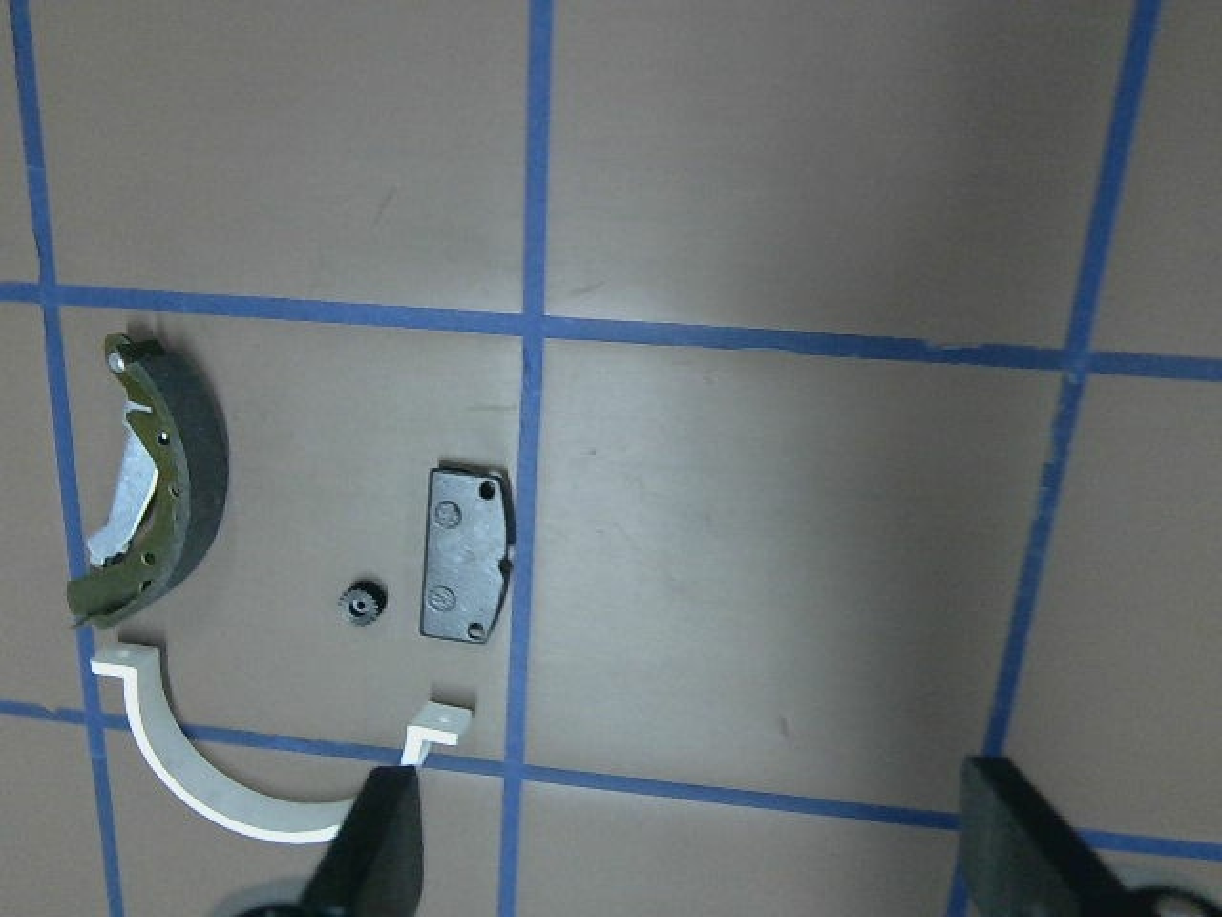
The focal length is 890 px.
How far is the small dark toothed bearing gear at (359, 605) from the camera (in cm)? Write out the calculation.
True size ~ 2.4 cm
Endpoints: (346, 619), (381, 584)
Size in the image = sqrt((381 - 346)**2 + (619 - 584)**2) = 49 px
Distance from the camera = focal length * true size / size in the image = 890 * 2.4 / 49 = 43.6 cm
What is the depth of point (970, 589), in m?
0.419
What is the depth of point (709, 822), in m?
0.468
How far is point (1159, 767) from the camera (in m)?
0.432
